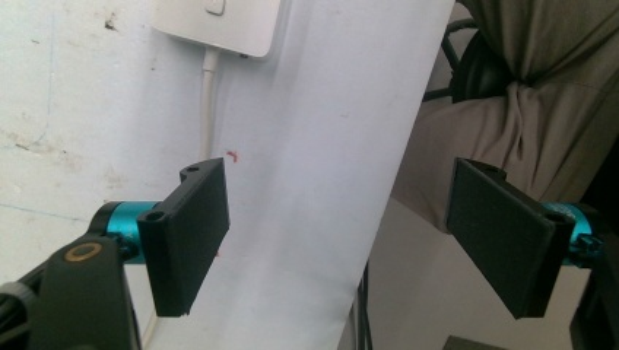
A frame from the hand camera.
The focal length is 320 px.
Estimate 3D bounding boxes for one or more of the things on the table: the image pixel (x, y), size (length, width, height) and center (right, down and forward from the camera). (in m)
white cable: [212, 54], [0.088, 0.012, 0.016], [-0.081, -0.055, 0.257] m

